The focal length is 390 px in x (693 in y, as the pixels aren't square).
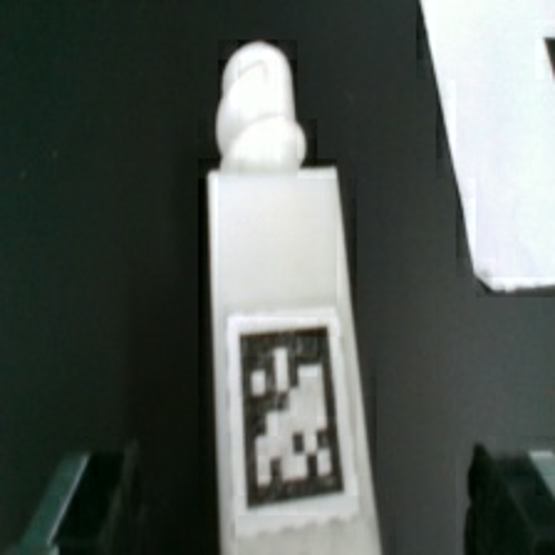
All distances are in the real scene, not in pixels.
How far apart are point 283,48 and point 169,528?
0.095 meters

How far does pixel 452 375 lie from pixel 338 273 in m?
0.055

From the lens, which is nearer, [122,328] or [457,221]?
[122,328]

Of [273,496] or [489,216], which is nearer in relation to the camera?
[273,496]

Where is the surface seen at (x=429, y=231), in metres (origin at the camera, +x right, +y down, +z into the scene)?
(0.050, -0.008, 0.131)

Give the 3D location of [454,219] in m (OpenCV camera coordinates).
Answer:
(0.059, -0.010, 0.134)

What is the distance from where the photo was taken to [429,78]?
0.147 m

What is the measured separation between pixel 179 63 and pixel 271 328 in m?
0.075

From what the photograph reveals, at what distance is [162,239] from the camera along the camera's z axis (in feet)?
0.383

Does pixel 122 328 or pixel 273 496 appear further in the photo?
pixel 122 328

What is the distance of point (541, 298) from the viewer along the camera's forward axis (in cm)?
13.2

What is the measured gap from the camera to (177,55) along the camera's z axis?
0.132m

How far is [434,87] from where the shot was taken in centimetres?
14.6

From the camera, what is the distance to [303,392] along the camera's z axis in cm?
8.0

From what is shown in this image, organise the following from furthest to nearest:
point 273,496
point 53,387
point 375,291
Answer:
point 375,291
point 53,387
point 273,496

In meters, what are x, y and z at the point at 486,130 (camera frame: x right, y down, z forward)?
(0.076, -0.030, 0.145)

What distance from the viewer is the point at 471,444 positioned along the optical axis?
117mm

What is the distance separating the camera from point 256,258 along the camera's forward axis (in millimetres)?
86

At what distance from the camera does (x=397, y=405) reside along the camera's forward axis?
0.116 m

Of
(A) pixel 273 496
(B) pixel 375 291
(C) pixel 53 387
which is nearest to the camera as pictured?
(A) pixel 273 496

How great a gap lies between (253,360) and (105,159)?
0.069 metres

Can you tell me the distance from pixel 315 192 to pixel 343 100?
54 mm
